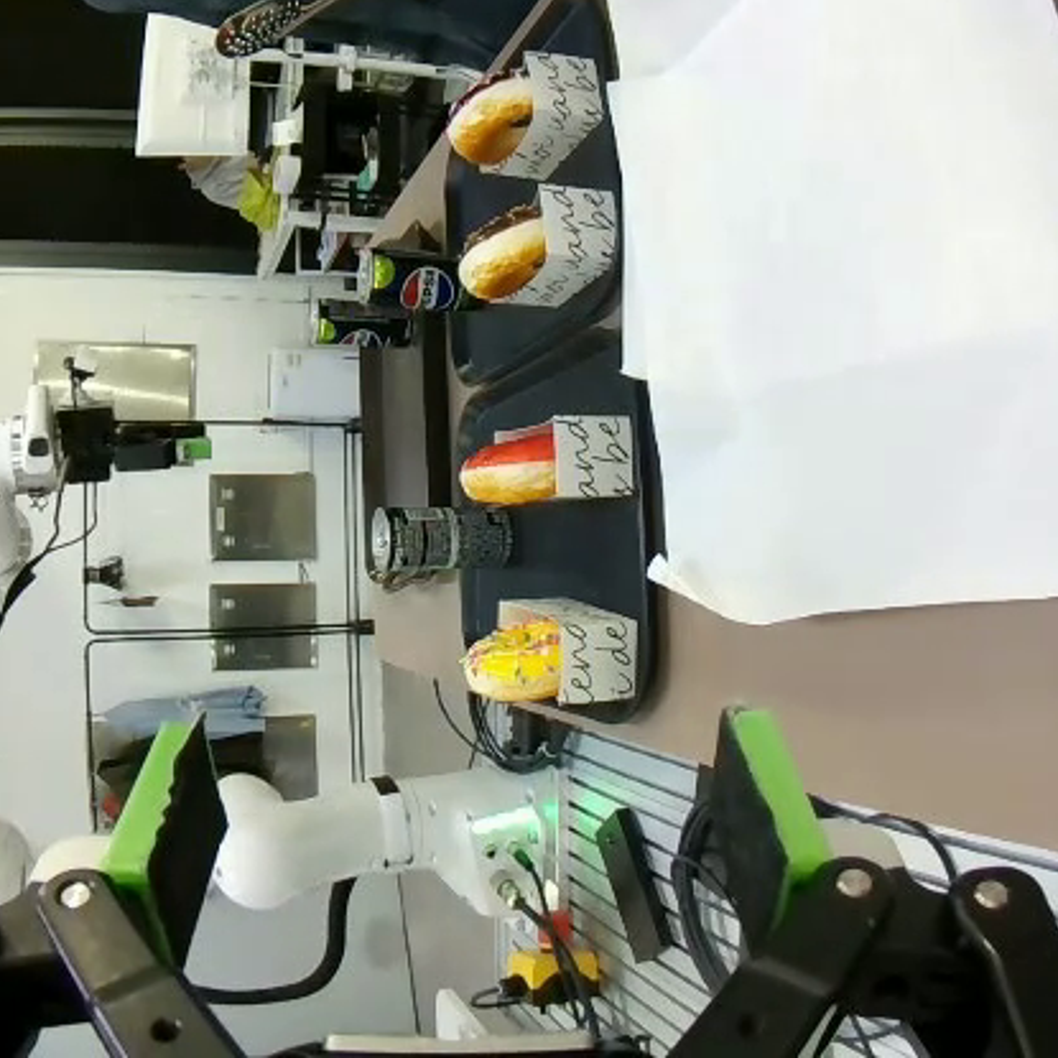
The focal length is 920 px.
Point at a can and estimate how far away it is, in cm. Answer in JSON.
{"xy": [347, 325], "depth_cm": 101.5}
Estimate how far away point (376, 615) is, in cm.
122.4
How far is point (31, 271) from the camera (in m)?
3.479
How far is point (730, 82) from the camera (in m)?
0.439
